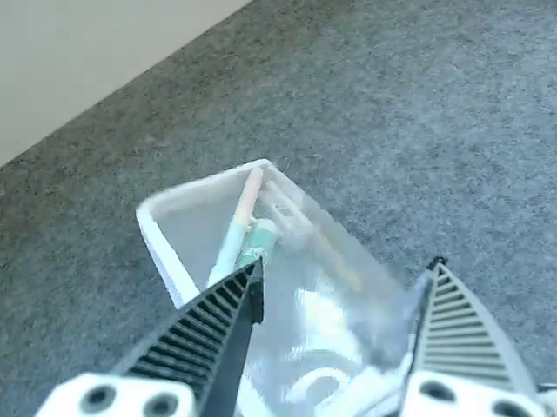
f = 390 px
Give me the range from the camera to the point at [117, 142].
42.6 cm

What's the depth to the point at [498, 243]?
30.1 cm

Depth-wise, how much farther is the point at [106, 63] than the point at [538, 293]?
15.2 cm

